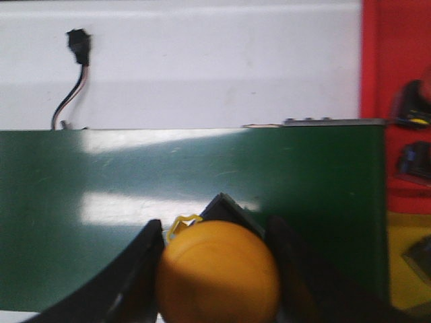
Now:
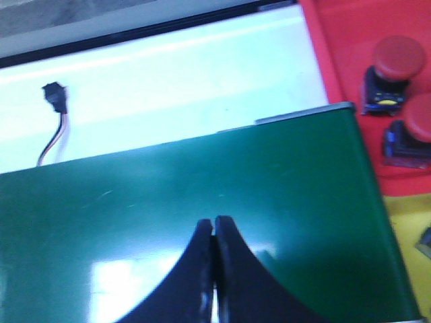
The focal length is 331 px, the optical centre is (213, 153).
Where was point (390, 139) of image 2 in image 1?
[410, 158]
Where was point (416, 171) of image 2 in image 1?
[425, 190]
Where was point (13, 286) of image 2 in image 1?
[26, 246]
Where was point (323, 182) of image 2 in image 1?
[338, 195]
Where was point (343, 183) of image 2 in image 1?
[357, 200]
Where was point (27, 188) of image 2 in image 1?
[44, 152]
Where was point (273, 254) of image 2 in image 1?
hidden
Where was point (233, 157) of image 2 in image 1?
[253, 156]
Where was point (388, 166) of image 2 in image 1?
[399, 179]
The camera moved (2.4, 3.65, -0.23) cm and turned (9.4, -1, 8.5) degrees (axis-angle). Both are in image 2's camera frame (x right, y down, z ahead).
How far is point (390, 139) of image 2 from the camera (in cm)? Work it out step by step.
Match in image 1: (410, 158)
Lens distortion: small
Without the rotation = (410, 158) rotated by (-9.4, 1, -8.5) degrees = (422, 183)
Shift in y = 183 - 139 = 44 px
Pixels from centre = 183 - 153 = 30 px
Depth = (focal length × move down - pixels from centre × move ahead) / shift = (331 × 3.65 - 30 × (-0.23)) / 44 = (1208.15 - (-6.9)) / 44 = 1215.05 / 44 = 27.6 cm
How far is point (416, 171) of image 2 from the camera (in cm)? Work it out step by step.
Match in image 1: (425, 190)
Lens distortion: small
Without the rotation = (425, 190) rotated by (-9.4, 1, -8.5) degrees = (446, 213)
Shift in y = 213 - 171 = 42 px
Pixels from centre = 213 - 153 = 60 px
Depth = (focal length × move down - pixels from centre × move ahead) / shift = (331 × 3.65 - 60 × (-0.23)) / 42 = (1208.15 - (-13.8)) / 42 = 1221.95 / 42 = 29.1 cm
